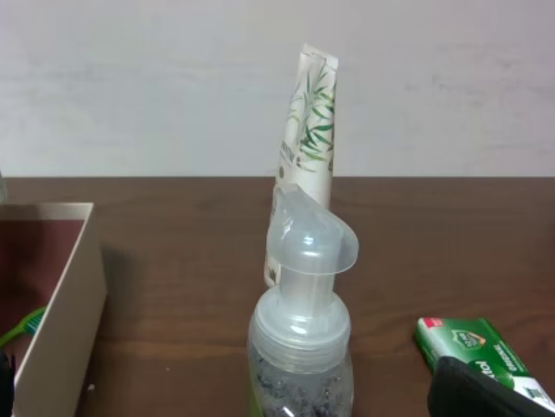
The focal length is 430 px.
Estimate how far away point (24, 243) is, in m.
0.357
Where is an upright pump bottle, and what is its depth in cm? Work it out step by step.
Pixel: (302, 326)
Endpoints: (250, 327), (350, 330)
Apparent size = sqrt((350 - 250)^2 + (330 - 327)^2) = 100 px
True size: about 4.1 cm
Distance = focal length * true size / apparent size = 430 * 4.1 / 100 = 17.6 cm
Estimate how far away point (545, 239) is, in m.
0.474
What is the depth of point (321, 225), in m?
0.161
